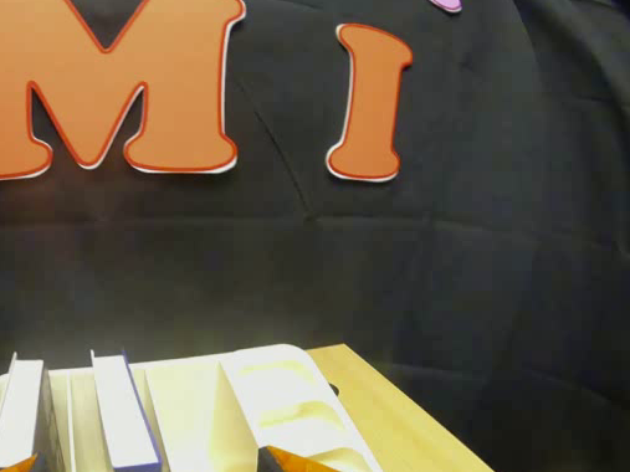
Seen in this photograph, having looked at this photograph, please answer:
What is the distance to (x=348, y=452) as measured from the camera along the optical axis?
0.332 meters

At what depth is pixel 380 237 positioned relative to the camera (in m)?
0.757

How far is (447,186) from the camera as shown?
0.801m

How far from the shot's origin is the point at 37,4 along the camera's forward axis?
312mm

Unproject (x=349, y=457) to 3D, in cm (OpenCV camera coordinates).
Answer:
(5.4, 22.6, 33.0)

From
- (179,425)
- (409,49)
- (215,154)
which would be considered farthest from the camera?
(409,49)

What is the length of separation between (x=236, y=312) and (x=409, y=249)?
0.383 meters

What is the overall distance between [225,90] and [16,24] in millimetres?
276

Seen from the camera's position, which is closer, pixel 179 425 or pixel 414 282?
pixel 179 425

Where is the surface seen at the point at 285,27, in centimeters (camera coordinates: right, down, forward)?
(-0.4, -32.7, 49.9)

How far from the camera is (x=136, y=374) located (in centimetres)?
35.8

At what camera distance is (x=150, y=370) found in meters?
0.368

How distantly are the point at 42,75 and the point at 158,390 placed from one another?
436mm

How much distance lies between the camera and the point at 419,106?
0.683 m

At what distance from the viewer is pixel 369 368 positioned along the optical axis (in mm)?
774

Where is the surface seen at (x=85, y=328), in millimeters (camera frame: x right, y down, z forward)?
(-349, 162, 529)

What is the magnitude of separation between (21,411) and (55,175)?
1.126ft

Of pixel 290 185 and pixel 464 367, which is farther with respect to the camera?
pixel 464 367

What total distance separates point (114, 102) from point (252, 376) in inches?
15.47

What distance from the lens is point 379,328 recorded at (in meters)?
0.886

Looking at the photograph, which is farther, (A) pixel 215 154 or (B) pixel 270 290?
(B) pixel 270 290

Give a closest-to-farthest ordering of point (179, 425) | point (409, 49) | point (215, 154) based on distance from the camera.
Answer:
point (179, 425) → point (215, 154) → point (409, 49)

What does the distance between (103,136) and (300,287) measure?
435 mm
